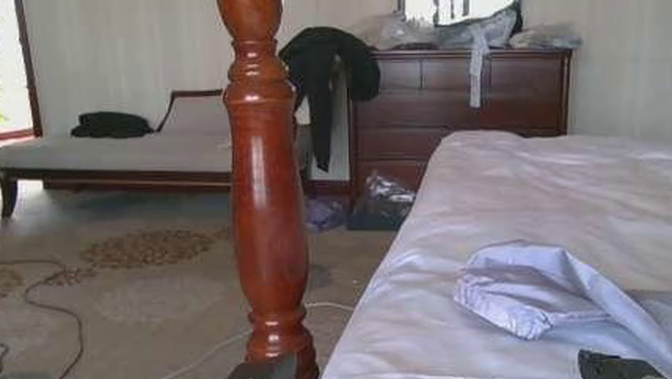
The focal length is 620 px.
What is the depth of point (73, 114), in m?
4.049
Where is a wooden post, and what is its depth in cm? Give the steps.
Position in the image: (269, 222)
Opposite edges: (230, 123), (291, 117)
Span in the image = √((291 - 230)² + (123 - 117)²) = 61 px
Actual span ≈ 7.4 cm
Depth = focal length · actual span / span in the image = 620 · 7.4 / 61 = 75.2 cm
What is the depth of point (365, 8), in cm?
364.3
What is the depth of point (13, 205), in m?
3.477
